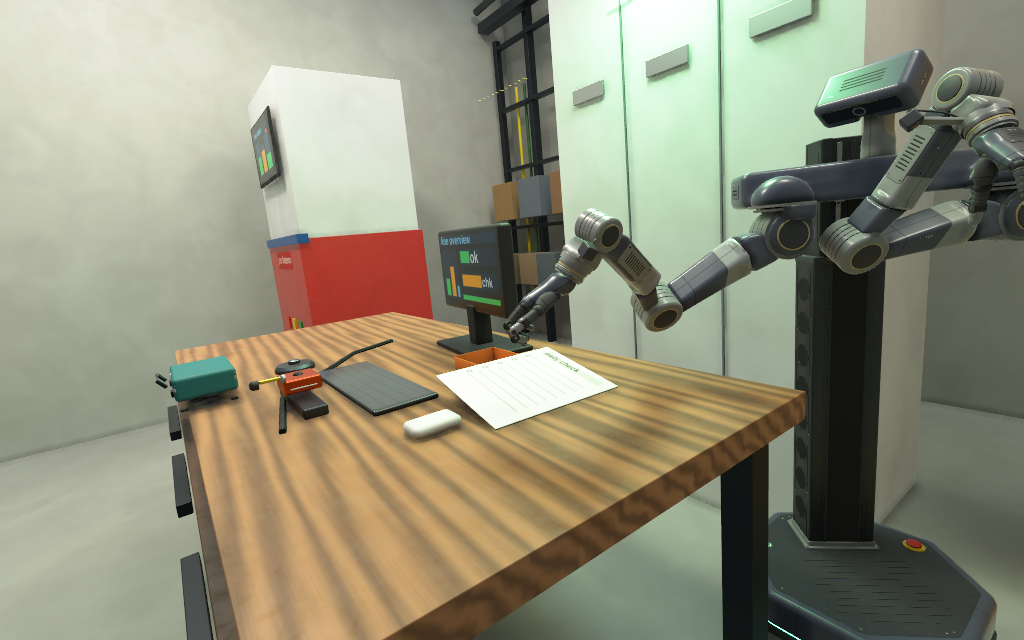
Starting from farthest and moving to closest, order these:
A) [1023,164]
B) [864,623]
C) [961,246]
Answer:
[961,246] > [864,623] > [1023,164]

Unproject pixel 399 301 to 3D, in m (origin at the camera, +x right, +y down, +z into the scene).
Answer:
(-0.790, -0.130, 3.373)

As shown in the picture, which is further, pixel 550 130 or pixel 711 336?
pixel 550 130

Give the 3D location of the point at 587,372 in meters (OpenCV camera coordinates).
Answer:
(0.180, 0.125, 1.147)

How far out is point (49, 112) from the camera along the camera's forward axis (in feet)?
10.26

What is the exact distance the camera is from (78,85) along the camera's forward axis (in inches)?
125.84

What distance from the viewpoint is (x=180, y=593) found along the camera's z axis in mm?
1733

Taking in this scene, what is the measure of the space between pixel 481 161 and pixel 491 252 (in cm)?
400.7

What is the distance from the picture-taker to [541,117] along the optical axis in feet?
15.98

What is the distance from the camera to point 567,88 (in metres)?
2.18

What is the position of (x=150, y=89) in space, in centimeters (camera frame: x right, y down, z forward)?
(-257.3, -164.1, 341.9)

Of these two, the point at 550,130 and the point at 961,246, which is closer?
the point at 961,246

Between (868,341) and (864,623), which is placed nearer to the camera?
(864,623)

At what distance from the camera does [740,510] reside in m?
1.01

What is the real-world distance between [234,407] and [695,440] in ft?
3.54

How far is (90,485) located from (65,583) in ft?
3.44

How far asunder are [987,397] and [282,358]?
11.324 ft

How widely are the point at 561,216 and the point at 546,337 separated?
1.32m

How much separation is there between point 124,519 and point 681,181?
2920mm

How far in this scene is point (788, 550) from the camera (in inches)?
51.44

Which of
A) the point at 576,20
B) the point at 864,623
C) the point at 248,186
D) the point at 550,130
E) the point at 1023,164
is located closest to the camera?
the point at 1023,164

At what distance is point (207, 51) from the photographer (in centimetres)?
359.5

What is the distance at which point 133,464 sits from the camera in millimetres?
2912
